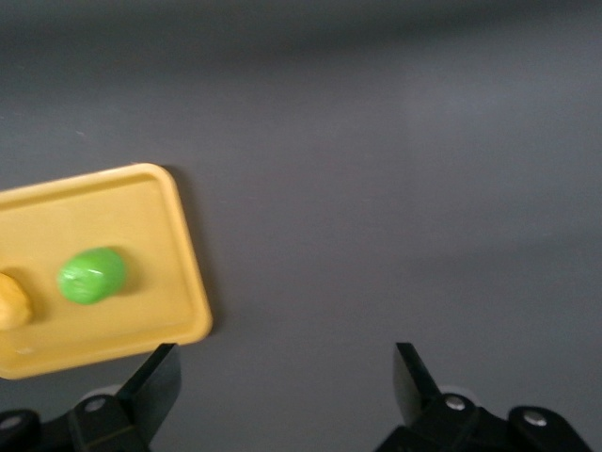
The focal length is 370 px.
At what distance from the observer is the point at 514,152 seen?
534 mm

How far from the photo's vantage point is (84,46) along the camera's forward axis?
47.5cm

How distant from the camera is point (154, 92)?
19.32 inches

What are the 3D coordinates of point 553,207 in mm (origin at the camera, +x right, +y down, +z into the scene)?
(383, -30, 553)

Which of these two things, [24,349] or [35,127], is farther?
[24,349]

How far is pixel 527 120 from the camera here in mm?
526

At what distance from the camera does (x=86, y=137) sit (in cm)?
49.6

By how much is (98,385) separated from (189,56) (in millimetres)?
515

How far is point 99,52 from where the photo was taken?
18.79 inches

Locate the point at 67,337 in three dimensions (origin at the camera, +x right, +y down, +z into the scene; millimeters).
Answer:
(-358, 167, 546)

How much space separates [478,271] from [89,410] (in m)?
0.571

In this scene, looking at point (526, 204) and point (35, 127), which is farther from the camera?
point (526, 204)

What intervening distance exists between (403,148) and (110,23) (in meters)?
0.428

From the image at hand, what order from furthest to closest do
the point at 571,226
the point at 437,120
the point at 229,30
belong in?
the point at 571,226 → the point at 437,120 → the point at 229,30

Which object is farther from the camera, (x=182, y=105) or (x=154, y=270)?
(x=154, y=270)

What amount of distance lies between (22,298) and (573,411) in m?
0.902

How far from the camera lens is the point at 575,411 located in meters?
0.625

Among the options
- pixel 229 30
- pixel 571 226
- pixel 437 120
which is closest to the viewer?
pixel 229 30

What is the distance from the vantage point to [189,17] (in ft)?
1.562

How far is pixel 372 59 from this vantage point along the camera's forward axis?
19.64 inches

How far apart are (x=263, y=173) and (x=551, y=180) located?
0.432 metres

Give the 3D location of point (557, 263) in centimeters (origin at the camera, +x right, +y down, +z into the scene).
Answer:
(40.2, 5.7, 57.1)

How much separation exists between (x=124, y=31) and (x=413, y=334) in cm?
60.3
